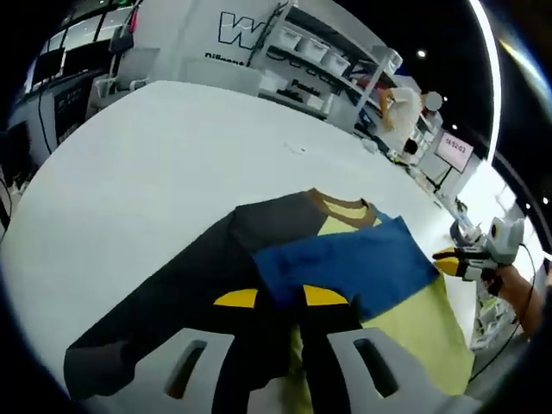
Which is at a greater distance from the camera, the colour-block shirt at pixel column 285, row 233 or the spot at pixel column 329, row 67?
the spot at pixel column 329, row 67

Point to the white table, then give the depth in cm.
column 147, row 164, 17.2 centimeters

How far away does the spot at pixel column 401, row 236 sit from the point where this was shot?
26.2 centimeters

